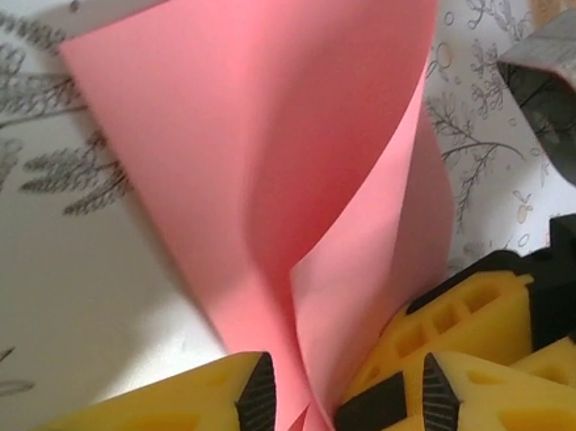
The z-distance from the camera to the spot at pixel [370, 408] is 14 cm.
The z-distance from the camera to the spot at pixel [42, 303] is 9 cm.
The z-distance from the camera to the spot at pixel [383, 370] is 14 cm.
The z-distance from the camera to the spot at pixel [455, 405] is 7 cm.
